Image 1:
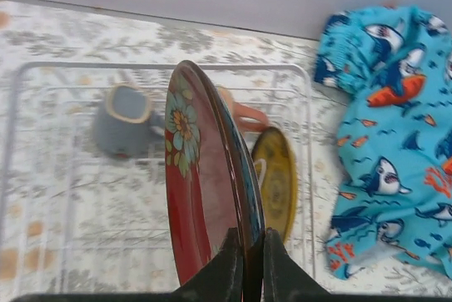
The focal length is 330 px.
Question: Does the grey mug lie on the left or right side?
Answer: left

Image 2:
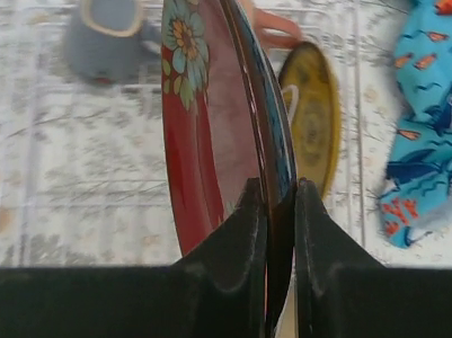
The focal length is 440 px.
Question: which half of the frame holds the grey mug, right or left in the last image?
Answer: left

